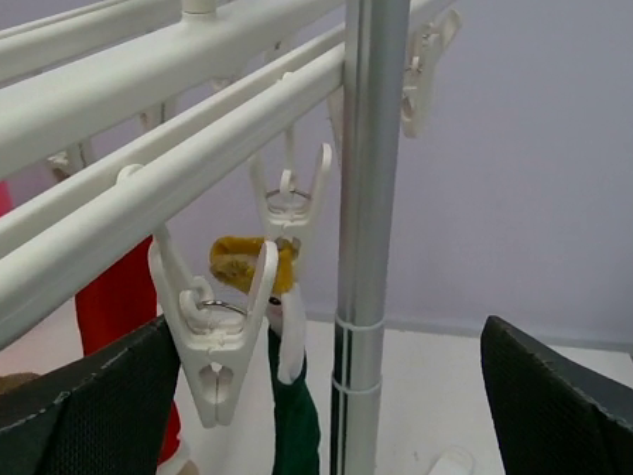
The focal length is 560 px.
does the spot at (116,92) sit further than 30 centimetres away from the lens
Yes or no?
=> no
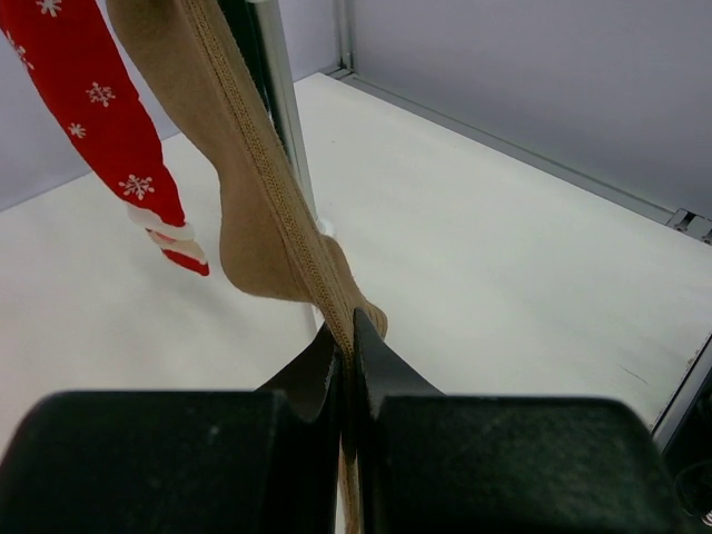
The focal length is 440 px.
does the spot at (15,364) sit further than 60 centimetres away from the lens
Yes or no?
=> no
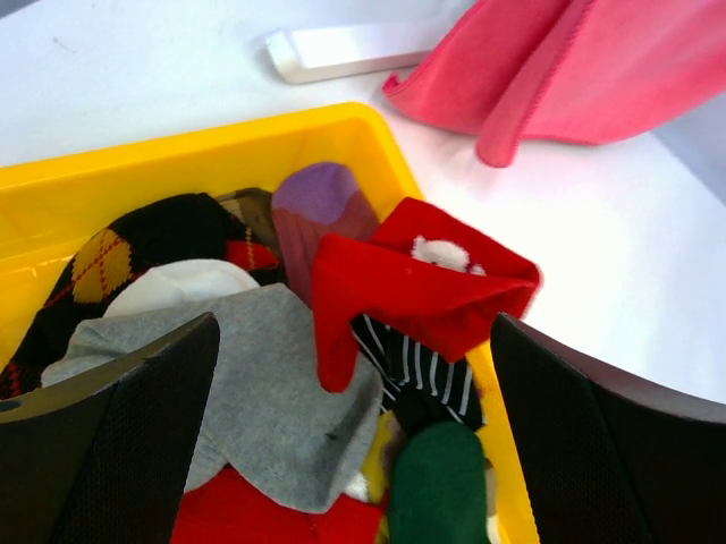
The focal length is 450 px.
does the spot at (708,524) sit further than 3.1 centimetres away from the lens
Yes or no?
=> yes
